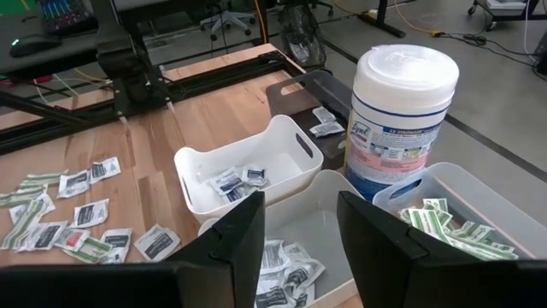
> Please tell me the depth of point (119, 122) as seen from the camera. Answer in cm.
62.6
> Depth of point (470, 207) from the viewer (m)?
0.357
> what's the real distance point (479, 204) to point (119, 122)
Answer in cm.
69.0
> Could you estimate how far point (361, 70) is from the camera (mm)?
301
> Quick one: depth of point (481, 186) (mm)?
333
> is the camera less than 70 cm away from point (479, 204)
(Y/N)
Y
